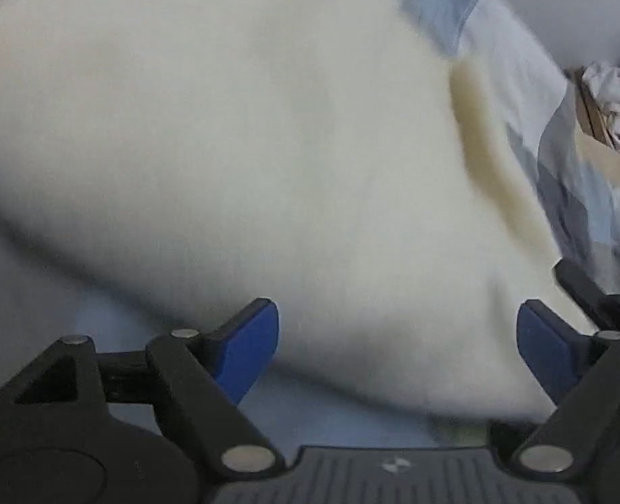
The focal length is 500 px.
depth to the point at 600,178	838 millimeters
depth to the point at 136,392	100 millimeters
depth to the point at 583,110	1162 millimeters
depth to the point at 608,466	54 millimeters
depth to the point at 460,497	55 millimeters
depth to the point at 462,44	573 millimeters
